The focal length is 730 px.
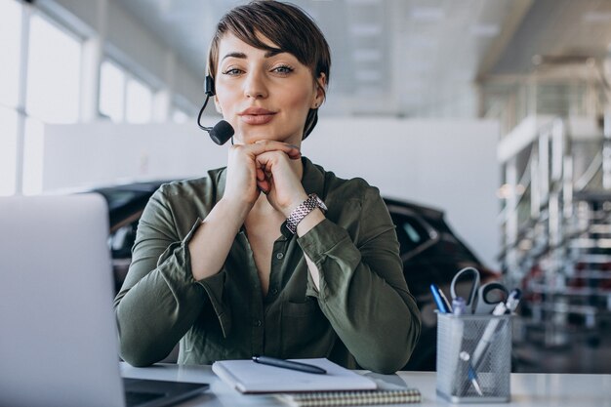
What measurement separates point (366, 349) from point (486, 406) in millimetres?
318

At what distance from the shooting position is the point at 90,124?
667 centimetres

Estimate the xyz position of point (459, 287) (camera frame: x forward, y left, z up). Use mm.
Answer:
(2740, -579, -316)

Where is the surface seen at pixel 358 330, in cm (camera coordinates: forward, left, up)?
(119, -9, -21)

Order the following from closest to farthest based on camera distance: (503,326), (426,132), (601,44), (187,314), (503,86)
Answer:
(503,326) → (187,314) → (426,132) → (601,44) → (503,86)

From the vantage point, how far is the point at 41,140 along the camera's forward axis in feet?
22.2

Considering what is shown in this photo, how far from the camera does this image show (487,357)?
0.91m

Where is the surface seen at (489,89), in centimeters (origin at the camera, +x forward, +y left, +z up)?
(1608, -407, 252)

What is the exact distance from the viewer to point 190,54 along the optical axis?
46.1 feet

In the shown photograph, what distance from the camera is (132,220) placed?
2.66 meters

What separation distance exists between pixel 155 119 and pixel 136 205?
1119 cm

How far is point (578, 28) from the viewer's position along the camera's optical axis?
12.6 m

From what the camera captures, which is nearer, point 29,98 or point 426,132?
point 426,132

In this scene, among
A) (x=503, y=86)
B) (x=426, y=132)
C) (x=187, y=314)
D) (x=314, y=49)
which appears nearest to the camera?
(x=187, y=314)

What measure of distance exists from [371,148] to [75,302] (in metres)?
5.59

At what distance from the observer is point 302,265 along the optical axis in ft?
4.39

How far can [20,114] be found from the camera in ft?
26.7

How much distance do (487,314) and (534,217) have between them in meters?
7.90

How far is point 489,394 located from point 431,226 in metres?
2.22

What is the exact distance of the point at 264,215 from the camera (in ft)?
4.67

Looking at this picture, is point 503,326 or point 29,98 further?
point 29,98

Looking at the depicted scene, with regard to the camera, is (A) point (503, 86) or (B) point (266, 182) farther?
(A) point (503, 86)

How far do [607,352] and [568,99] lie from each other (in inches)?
360
